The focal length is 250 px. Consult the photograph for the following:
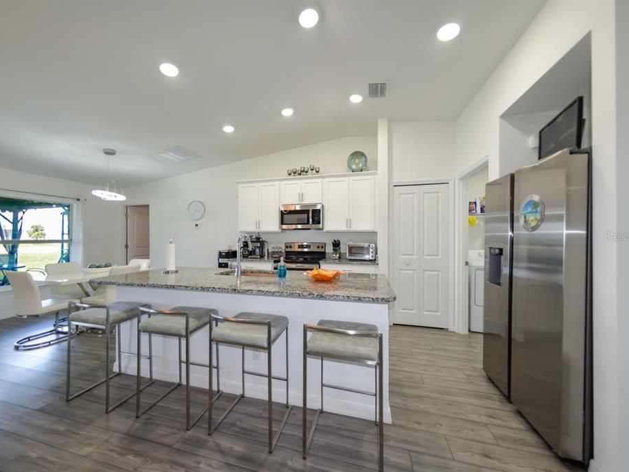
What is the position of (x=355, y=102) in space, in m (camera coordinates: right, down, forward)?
(0.48, -1.64, 3.11)

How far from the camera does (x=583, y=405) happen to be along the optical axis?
1.45m

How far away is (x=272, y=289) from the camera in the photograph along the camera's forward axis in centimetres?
174

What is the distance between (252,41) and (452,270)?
351cm

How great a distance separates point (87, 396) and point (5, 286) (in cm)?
369

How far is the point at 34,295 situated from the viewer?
2.86 metres

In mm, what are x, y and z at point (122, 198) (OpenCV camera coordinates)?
(-2662, -509, 3313)

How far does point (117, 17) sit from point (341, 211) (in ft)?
10.4

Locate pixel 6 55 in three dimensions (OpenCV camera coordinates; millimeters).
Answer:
(-2359, -1382, 1792)

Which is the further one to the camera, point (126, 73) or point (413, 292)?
point (413, 292)

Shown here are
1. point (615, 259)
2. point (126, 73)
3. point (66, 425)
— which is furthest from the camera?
point (126, 73)

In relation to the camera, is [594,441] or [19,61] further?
[19,61]

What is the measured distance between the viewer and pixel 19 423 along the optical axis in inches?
64.3

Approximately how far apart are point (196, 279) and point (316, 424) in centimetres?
143

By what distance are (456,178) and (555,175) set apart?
2073 mm

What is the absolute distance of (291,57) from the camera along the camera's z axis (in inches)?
86.1

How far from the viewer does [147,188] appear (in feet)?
18.1

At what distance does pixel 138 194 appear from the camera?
5556 millimetres

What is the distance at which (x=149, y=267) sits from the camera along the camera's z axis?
4.44 meters

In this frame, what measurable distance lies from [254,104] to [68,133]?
2385 mm

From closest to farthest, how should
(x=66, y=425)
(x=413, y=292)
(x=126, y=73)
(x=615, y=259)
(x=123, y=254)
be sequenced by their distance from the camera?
1. (x=615, y=259)
2. (x=66, y=425)
3. (x=126, y=73)
4. (x=413, y=292)
5. (x=123, y=254)

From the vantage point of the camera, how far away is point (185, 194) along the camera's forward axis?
5.24m

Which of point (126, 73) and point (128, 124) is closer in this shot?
point (126, 73)
